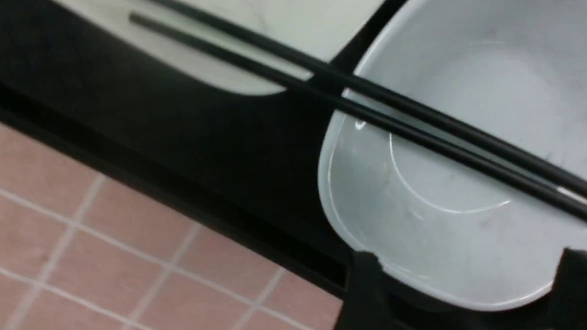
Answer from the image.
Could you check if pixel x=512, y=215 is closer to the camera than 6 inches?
no
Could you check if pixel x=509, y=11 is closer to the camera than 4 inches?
no
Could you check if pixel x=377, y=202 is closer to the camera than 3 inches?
no
